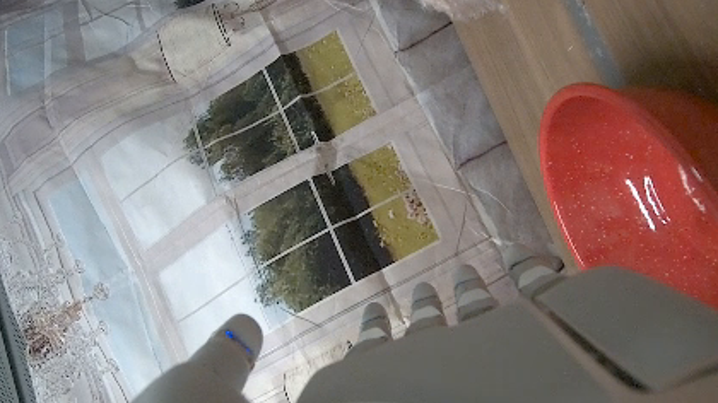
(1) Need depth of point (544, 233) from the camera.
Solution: Roughly 48.6 centimeters
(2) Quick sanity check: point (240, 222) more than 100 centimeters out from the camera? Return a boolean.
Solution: False
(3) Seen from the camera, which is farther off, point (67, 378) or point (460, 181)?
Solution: Point (67, 378)
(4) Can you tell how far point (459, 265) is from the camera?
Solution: Roughly 46.7 centimeters
